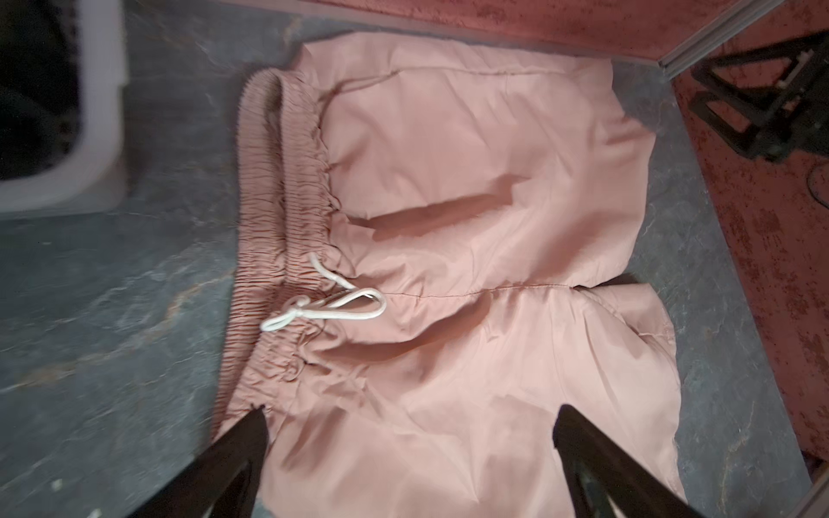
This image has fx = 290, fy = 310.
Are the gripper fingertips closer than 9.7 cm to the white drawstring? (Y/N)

N

